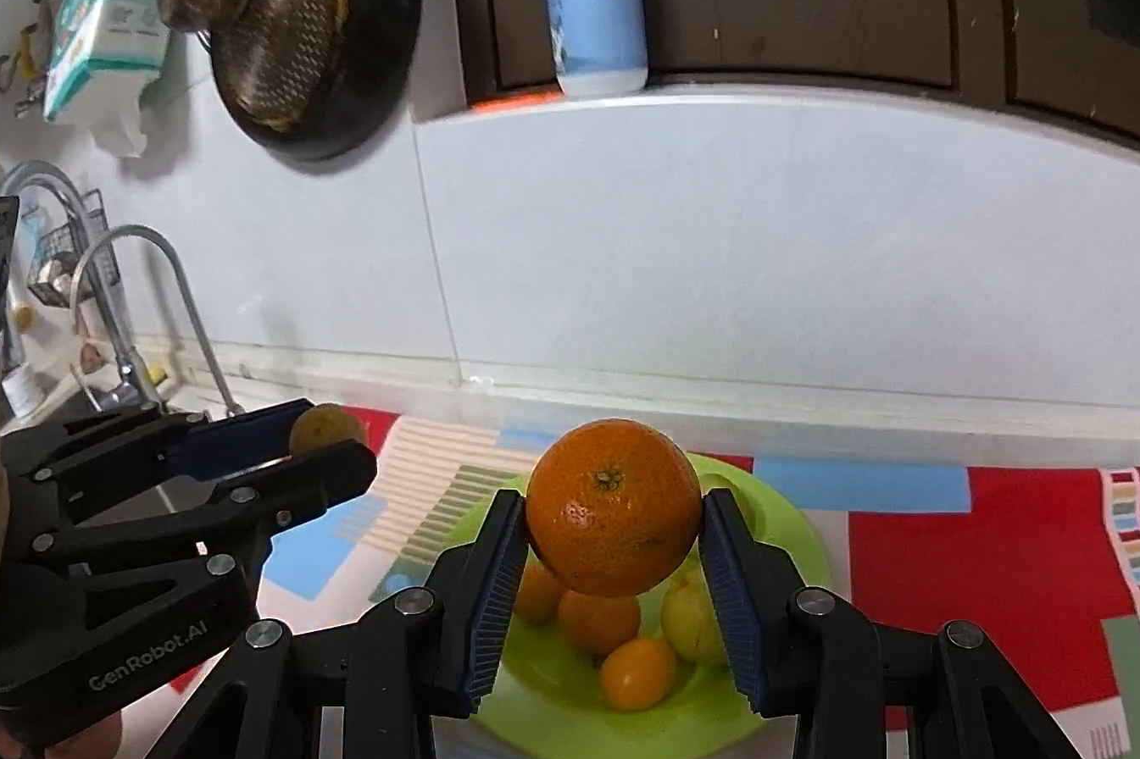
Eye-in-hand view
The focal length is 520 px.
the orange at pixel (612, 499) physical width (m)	0.038
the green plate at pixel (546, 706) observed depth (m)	0.204
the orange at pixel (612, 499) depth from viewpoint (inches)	4.0
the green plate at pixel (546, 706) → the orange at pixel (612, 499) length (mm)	170
